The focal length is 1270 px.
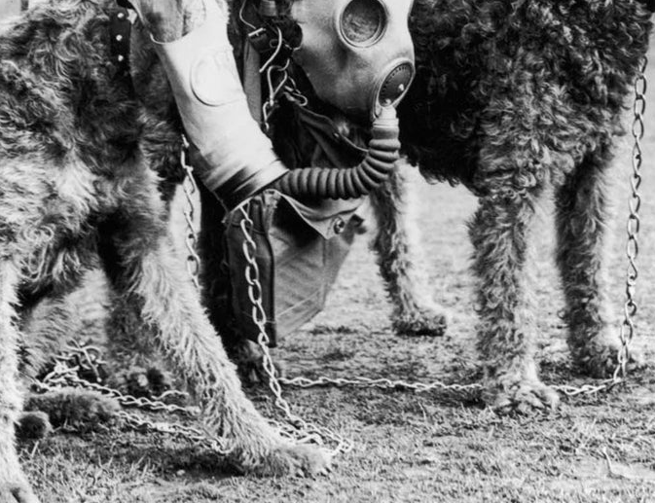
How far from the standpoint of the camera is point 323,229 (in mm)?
4512

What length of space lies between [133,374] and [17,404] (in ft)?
3.85

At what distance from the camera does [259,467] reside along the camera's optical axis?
3752 mm

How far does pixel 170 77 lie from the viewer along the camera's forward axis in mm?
3311

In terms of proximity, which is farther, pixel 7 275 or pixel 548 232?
pixel 548 232

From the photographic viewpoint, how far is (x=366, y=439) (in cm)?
411

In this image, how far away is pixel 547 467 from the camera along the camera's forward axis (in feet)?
12.5

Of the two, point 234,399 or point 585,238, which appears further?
point 585,238

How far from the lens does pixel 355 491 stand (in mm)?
3611

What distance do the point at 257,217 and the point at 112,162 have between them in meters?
0.91

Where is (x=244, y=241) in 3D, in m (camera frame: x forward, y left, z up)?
(4.35, 0.28, 0.03)

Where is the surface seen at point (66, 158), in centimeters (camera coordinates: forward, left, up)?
(352, 72, 26)

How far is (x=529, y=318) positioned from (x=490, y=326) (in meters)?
0.14

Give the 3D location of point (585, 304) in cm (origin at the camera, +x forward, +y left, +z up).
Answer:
(482, -98, -20)

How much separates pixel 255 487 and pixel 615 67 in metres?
1.86

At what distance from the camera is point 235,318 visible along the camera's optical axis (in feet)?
15.7

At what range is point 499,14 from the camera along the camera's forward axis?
4.36 meters

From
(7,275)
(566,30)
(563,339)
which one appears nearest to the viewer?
(7,275)

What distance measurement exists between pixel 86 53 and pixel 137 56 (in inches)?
6.4

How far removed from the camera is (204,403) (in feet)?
12.5

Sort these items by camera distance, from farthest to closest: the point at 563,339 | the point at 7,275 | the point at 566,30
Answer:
the point at 563,339
the point at 566,30
the point at 7,275

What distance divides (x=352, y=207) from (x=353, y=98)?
25.2 inches

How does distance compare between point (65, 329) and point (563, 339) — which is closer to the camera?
point (65, 329)
